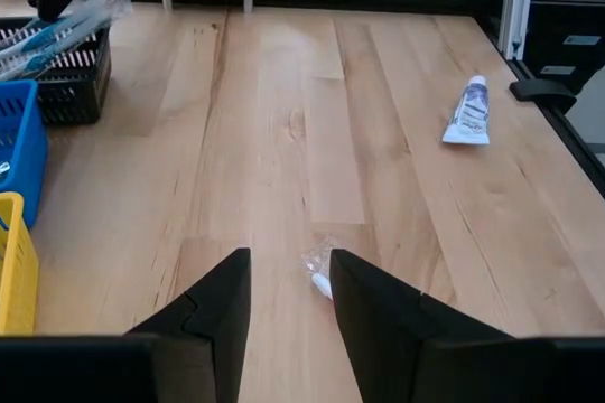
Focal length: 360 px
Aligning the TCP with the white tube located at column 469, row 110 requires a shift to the right.
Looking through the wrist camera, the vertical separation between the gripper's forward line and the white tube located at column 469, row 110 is 0.024 metres up.
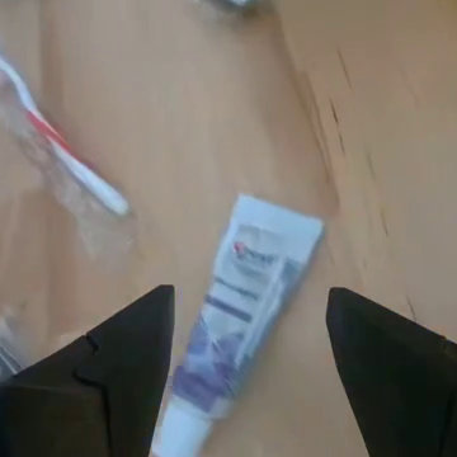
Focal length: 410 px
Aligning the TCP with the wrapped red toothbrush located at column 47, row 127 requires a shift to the left.
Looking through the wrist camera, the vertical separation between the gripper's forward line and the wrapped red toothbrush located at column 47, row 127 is 0.031 metres up.
